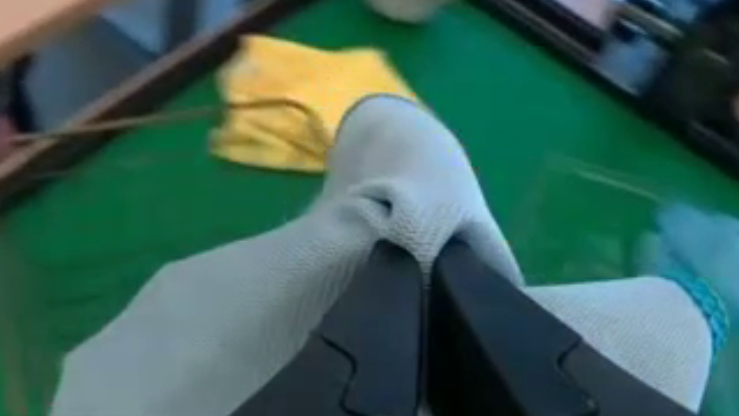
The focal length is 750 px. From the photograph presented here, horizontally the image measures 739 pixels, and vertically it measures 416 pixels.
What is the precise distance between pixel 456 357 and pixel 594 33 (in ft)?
2.782

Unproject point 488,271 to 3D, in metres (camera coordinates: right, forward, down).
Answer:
(0.015, 0.095, 0.008)

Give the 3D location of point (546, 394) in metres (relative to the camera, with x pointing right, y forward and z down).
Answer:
(0.015, 0.065, 0.016)

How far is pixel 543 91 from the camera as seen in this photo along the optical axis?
805mm

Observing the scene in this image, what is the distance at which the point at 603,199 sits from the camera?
0.738 meters

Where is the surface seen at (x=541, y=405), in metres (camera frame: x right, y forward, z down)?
(0.014, 0.063, 0.016)

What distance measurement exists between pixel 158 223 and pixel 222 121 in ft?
0.383

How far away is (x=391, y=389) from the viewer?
6.5 cm

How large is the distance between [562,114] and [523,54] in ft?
0.288

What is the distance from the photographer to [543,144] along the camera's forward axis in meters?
0.758

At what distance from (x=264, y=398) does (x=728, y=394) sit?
24.50 inches

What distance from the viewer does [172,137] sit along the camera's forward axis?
25.07 inches

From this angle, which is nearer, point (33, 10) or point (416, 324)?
point (416, 324)

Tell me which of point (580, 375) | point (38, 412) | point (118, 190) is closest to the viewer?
point (580, 375)

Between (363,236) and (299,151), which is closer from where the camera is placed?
(363,236)

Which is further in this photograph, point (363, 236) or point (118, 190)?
point (118, 190)

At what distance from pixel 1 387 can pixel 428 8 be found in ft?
1.726

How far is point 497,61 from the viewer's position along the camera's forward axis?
0.812m

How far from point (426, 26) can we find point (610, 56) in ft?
0.699

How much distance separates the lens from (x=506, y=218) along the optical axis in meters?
0.691

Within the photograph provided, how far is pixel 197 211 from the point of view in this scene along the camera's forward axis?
0.605 m

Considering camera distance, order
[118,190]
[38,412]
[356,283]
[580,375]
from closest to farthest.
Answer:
[580,375]
[356,283]
[38,412]
[118,190]

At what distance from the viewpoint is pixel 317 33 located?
759 millimetres
